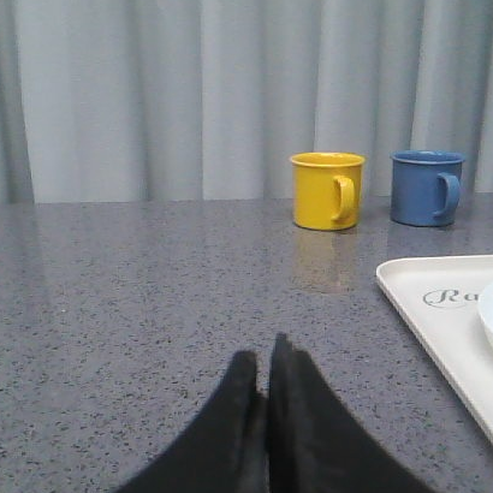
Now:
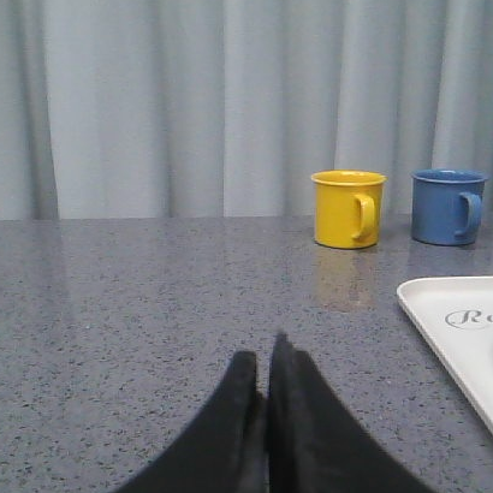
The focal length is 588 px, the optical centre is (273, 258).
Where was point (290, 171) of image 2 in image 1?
[269, 153]
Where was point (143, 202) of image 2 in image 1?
[120, 186]
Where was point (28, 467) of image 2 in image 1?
[2, 451]
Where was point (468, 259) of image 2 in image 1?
[446, 239]
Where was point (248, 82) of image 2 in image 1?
[225, 62]
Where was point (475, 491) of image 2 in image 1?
[451, 466]
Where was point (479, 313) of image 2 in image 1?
[456, 292]
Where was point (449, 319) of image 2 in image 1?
[426, 298]
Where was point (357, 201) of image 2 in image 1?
[336, 182]
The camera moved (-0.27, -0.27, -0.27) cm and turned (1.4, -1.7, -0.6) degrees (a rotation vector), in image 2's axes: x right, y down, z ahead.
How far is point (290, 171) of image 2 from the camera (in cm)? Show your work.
Match in image 1: (269, 153)
Lens distortion: small
Corrected for the turn = (269, 153) rotated by (-1.4, 1.7, 0.6) degrees = (287, 168)
Shift in x = 287 − 290 = -3 px, too small to triangulate
Estimated depth ≈ 74.3 cm
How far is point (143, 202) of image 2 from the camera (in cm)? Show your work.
Match in image 1: (120, 186)
Lens distortion: small
Corrected for the turn = (120, 186) rotated by (-1.4, 1.7, 0.6) degrees = (140, 200)
Shift in x = 140 − 143 = -3 px, too small to triangulate
Estimated depth ≈ 72.1 cm
